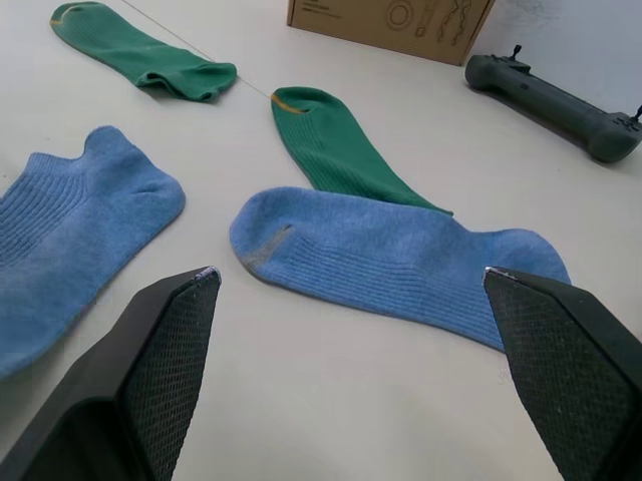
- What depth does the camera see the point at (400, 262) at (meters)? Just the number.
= 0.24
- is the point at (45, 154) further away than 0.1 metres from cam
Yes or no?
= Yes.
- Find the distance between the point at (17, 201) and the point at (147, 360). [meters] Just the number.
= 0.21
